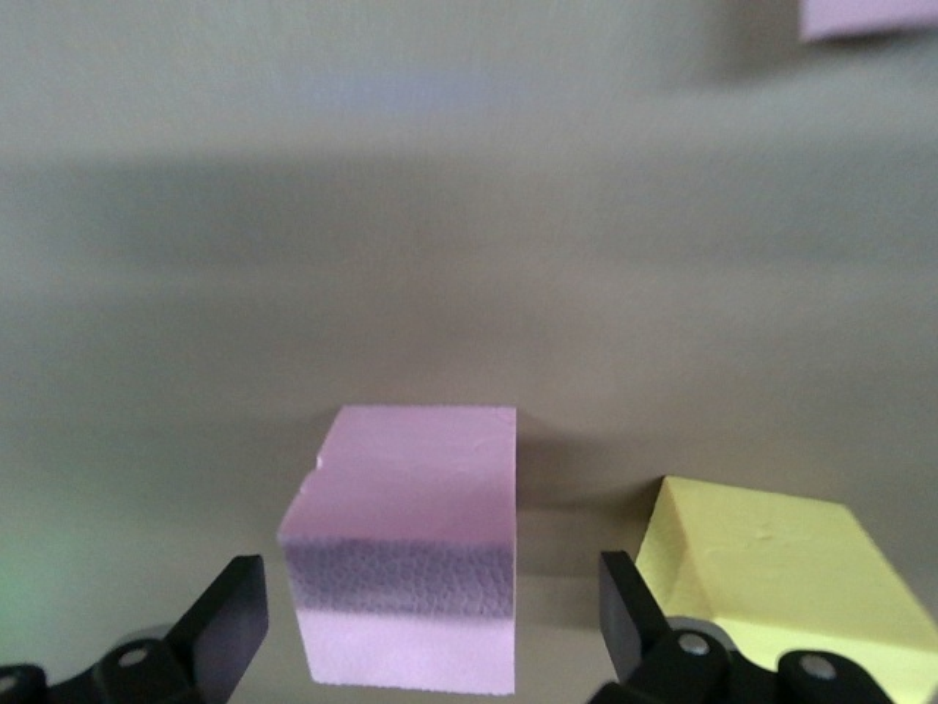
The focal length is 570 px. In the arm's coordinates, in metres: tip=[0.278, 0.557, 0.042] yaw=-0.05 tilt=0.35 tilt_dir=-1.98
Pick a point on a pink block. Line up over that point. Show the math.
Pink block: pixel (406, 547)
Spot straight below the gripper: (435, 560)
Offset right in the image ≈ -0.002 m
Offset up in the image ≈ 0.023 m
Image right, in the arm's axes = (cos(yaw), sin(yaw)) = (cos(-0.05), sin(-0.05)) = (0.999, -0.050)
Image up, in the arm's axes = (-sin(yaw), cos(yaw)) = (0.050, 0.999)
Move = offset right × image right + offset up × image up = -0.002 × (0.999, -0.050) + 0.023 × (0.050, 0.999) = (-0.001, 0.023) m
Target = tip + move = (0.278, 0.557) + (-0.001, 0.023) = (0.277, 0.580) m
Distance to move = √((-0.001)² + 0.023²) = 0.023 m
Lined up before moving (within 0.02 m)? 0.023 ≥ 0.02, so no
